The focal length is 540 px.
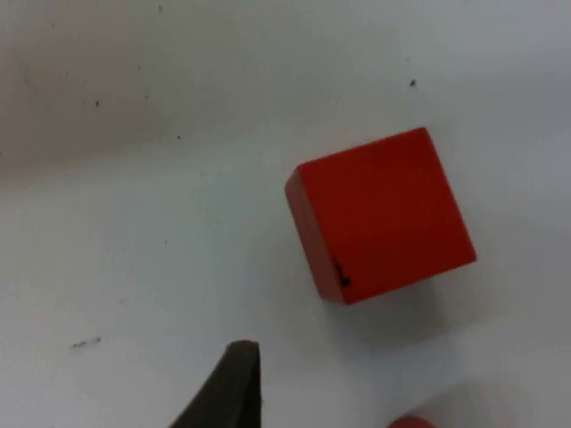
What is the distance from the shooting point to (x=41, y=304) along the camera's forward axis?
0.215 m

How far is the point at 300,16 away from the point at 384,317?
5.43 inches

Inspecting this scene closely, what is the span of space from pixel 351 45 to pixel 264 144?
6.1cm

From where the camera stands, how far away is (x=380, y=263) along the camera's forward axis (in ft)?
0.601

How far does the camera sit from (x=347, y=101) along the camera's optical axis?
0.242 metres

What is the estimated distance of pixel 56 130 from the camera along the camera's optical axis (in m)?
0.223

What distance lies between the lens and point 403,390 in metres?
0.232

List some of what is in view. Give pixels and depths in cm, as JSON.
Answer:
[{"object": "cube", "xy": [381, 217], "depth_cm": 18.5}]

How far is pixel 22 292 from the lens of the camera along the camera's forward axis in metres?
0.215

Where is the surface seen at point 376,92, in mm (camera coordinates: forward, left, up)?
(244, -41, 61)

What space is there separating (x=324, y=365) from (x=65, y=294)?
0.356 ft

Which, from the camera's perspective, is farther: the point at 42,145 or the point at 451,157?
the point at 451,157

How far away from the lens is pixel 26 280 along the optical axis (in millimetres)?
216

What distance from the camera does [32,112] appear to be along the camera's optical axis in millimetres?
222

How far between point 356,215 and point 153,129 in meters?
0.098

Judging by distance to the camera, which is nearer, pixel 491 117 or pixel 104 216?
pixel 104 216

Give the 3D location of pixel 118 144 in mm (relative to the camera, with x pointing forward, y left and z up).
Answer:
(226, 69, 35)
